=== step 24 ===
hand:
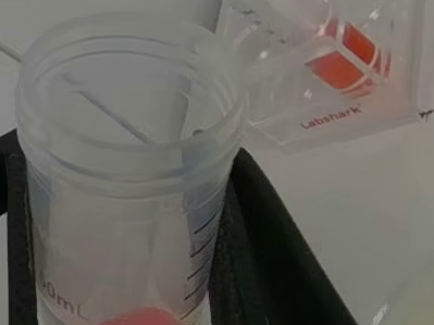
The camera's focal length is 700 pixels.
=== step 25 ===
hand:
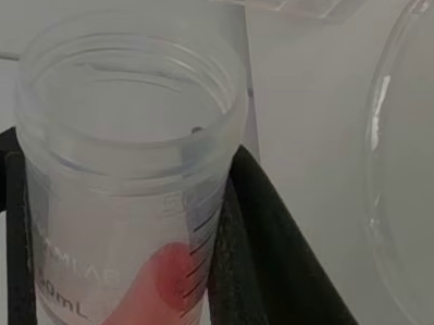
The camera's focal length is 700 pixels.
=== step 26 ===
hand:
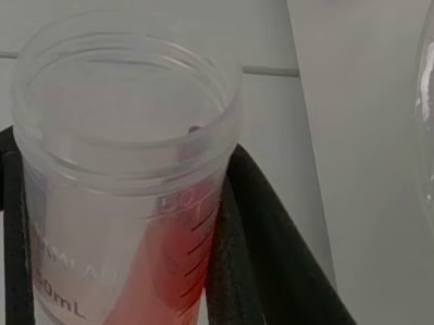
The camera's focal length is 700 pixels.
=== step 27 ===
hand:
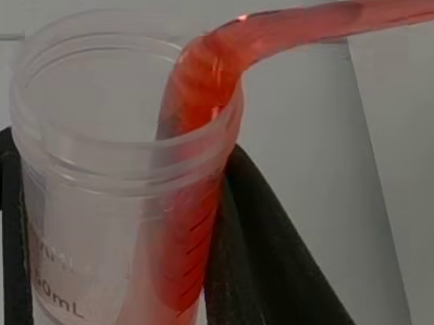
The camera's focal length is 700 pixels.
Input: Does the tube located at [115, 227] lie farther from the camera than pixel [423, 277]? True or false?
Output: false
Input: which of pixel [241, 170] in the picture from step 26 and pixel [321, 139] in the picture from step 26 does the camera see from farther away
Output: I think pixel [321, 139] in the picture from step 26.
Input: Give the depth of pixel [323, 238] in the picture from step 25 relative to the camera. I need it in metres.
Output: Approximately 0.403 metres.
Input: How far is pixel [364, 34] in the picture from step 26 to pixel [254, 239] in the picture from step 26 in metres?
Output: About 0.320 metres.
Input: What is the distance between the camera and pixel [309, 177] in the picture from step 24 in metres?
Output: Around 0.445 metres.
